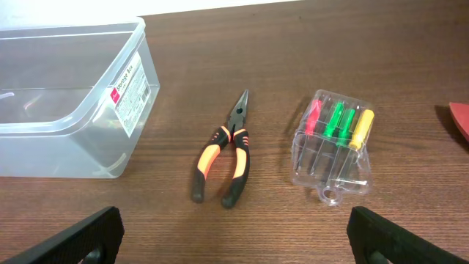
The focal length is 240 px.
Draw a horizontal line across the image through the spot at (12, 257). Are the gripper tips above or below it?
Above

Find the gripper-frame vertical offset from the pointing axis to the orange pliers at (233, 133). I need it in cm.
Down 4.6 cm

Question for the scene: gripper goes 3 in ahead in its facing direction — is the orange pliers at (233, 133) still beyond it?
Yes

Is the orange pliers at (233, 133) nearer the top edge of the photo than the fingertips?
Yes

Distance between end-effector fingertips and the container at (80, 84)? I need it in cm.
39.4 cm

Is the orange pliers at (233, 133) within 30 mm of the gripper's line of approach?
No

